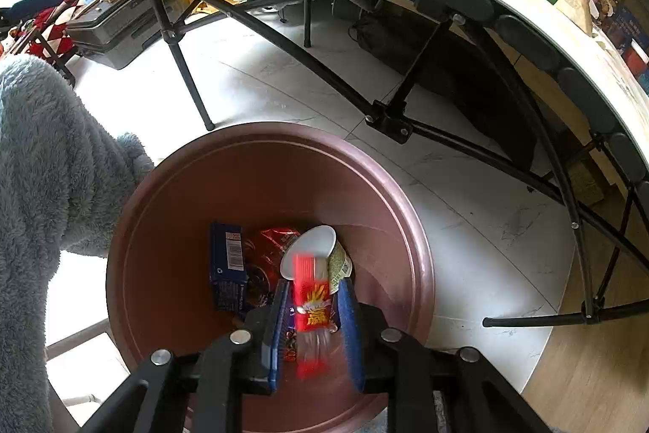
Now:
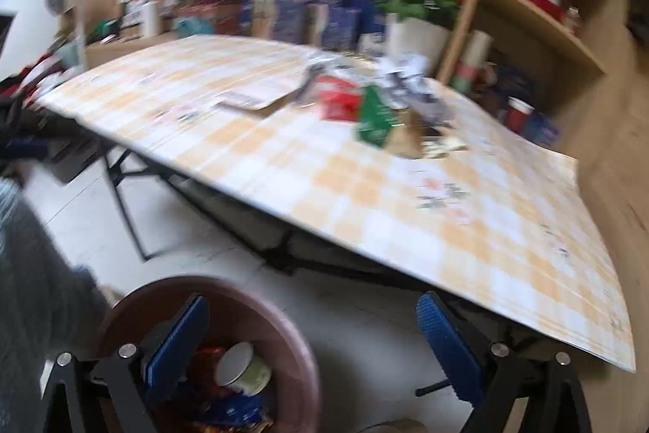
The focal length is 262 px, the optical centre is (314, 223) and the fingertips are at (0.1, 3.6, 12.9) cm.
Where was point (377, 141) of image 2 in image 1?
out of view
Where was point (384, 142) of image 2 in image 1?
out of view
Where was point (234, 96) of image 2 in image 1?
out of view
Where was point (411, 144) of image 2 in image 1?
[586, 13]
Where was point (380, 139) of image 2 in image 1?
out of view
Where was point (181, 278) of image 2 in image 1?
[262, 124]
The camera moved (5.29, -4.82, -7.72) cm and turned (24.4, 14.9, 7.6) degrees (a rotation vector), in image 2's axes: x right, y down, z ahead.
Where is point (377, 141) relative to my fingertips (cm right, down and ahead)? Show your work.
Same point in image 1: out of view, so can't triangulate
Estimated depth ~ 23.7 cm
Right of the camera ~ 6.1 cm
Down from the camera ~ -7.9 cm
Offset = (right, down, depth) - fingertips = (6.1, -7.9, 23.7) - (0.1, 3.6, 12.9) = (6.0, -11.5, 10.8) cm
Between the fingers? no
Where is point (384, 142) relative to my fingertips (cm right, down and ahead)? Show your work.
Same point in image 1: out of view, so can't triangulate
Estimated depth ~ 23.5 cm
Right of the camera ~ 6.7 cm
Down from the camera ~ -7.7 cm
Offset = (right, down, depth) - fingertips = (6.7, -7.7, 23.5) - (0.1, 3.6, 12.9) = (6.6, -11.3, 10.6) cm
Between the fingers? no
